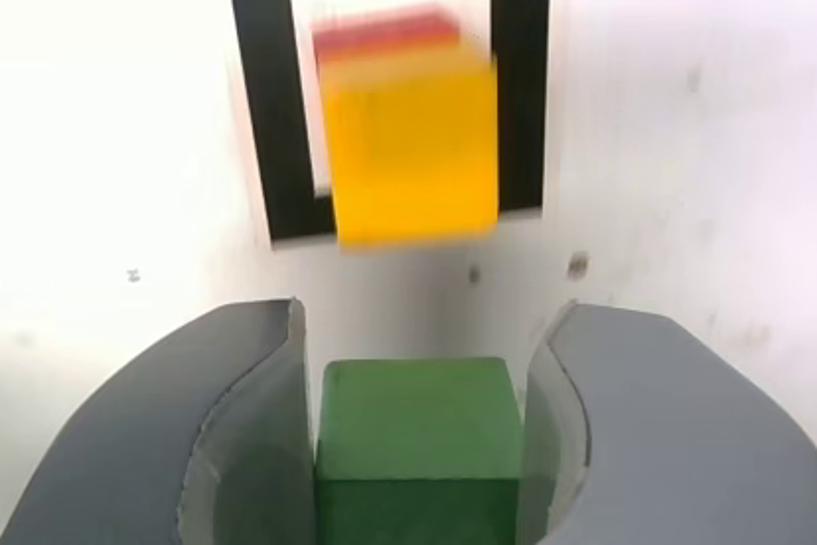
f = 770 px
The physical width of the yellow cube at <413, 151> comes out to 4 centimetres.
